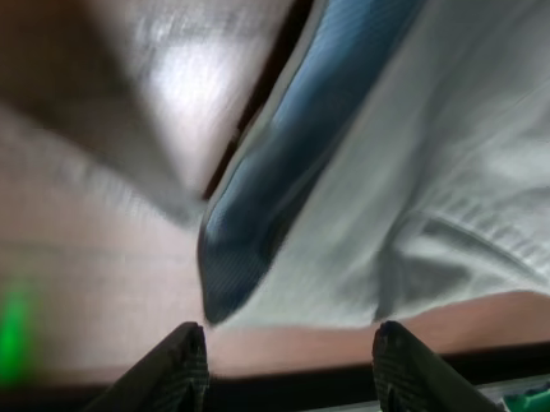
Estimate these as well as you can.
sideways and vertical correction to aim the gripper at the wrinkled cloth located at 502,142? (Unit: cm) right 4.0 centimetres, up 4.8 centimetres
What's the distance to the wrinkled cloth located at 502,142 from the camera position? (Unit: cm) 7.6 centimetres
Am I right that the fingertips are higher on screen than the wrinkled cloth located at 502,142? no
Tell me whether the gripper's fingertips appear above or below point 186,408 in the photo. above
